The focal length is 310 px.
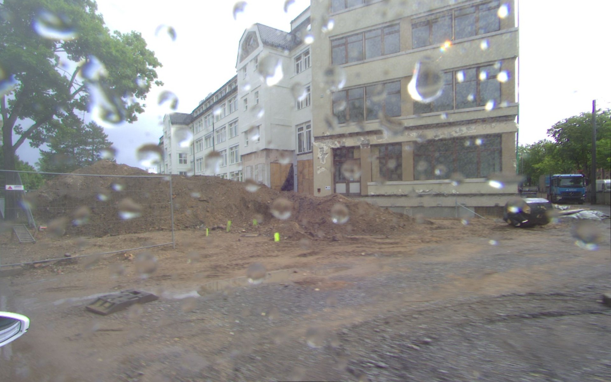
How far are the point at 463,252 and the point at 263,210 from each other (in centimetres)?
864

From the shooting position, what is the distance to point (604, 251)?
310 inches

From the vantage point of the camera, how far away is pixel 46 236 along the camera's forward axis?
1078 centimetres

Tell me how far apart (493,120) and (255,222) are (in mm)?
15822

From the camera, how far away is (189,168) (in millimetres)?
73081

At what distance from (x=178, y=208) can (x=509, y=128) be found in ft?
61.2

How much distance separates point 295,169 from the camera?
120 feet

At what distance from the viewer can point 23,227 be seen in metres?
11.2

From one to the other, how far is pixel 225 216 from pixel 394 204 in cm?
1257

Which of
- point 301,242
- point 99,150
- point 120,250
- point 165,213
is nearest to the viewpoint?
point 120,250

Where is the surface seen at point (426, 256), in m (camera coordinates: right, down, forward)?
(2.94, 1.40, 7.63)

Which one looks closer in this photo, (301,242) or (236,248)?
(236,248)

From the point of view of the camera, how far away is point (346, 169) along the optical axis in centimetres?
2340

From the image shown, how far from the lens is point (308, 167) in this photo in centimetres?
3420

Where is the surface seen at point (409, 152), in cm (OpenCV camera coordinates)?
(698, -290, 2108)

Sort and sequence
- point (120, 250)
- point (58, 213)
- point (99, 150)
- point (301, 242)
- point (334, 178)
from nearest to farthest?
point (120, 250)
point (301, 242)
point (58, 213)
point (334, 178)
point (99, 150)

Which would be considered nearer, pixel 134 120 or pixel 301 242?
pixel 301 242

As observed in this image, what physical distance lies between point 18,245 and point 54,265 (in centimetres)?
397

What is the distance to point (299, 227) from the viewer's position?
1197 cm

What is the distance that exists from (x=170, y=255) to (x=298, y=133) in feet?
96.6

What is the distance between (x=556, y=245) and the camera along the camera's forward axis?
8.57 m

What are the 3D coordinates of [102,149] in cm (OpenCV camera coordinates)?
(-4171, -928, 6409)

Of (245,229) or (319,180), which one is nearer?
(245,229)
